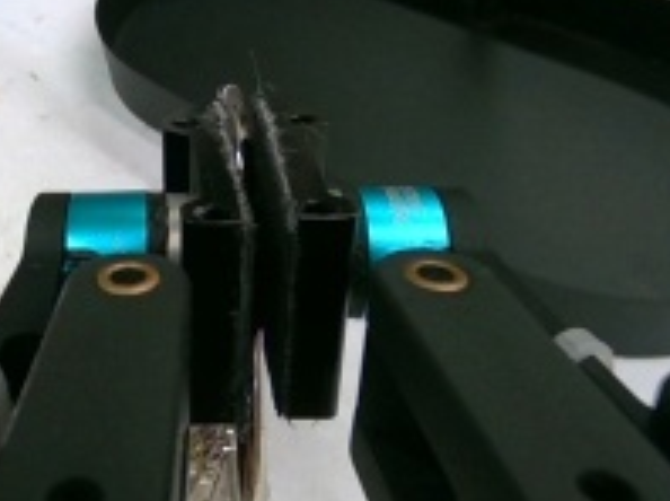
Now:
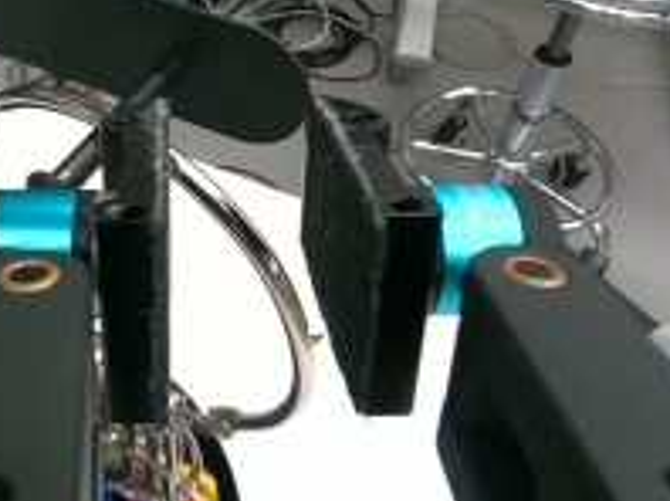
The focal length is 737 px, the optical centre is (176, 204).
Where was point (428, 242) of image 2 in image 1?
on the gripper
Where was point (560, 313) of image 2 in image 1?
on the gripper
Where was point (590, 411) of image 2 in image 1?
on the gripper
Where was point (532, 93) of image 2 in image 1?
out of view
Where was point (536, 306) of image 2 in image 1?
on the gripper
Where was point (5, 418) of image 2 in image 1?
on the gripper
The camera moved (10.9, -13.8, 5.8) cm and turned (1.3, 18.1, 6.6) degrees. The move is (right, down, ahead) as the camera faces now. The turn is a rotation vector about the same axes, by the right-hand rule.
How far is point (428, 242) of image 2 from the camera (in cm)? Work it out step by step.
Match in image 1: it moves with the camera, so can't triangulate
Depth by eye ≈ 8.3 cm
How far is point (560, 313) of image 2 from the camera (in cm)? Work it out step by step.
Match in image 1: it moves with the camera, so can't triangulate
Depth by eye ≈ 6.8 cm
